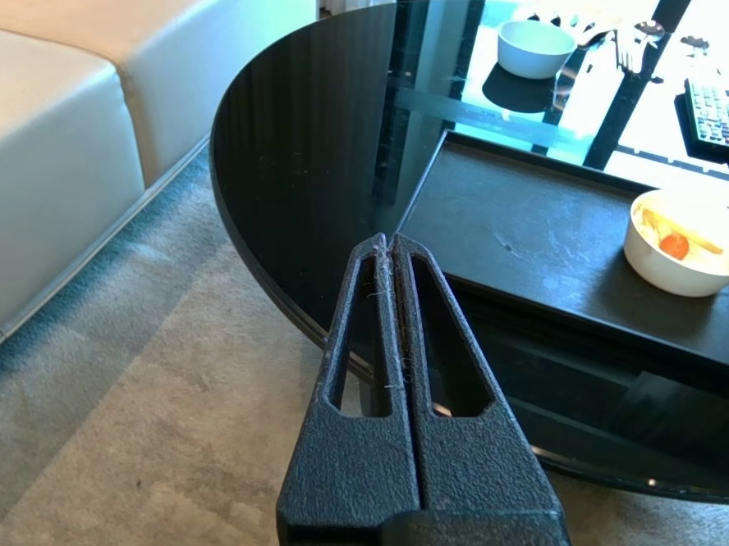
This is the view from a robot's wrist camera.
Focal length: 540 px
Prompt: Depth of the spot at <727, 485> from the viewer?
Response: 15.6 in.

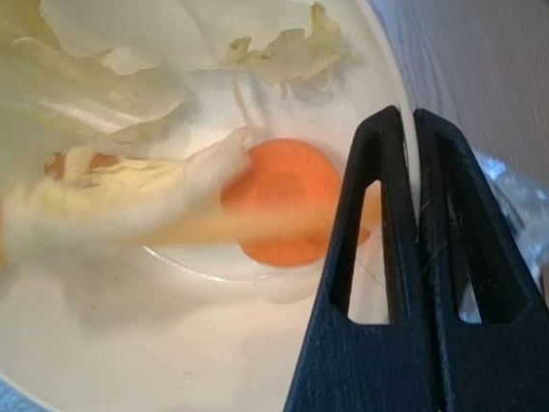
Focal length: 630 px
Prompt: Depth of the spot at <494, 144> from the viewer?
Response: 25.7 in.

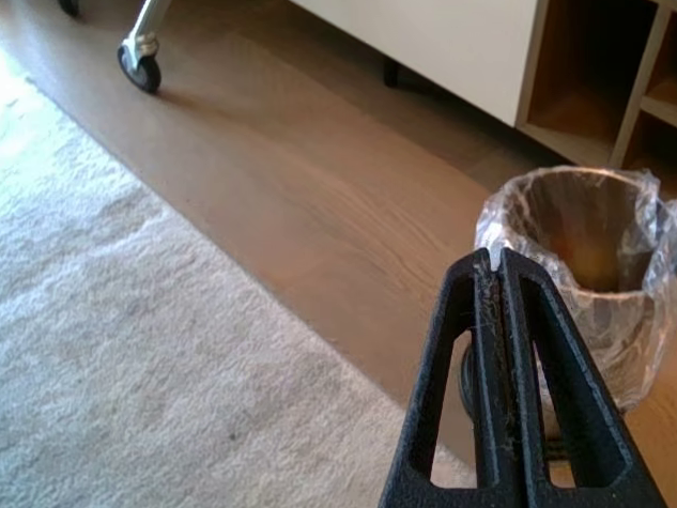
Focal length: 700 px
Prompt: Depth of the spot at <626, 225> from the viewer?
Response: 29.6 in.

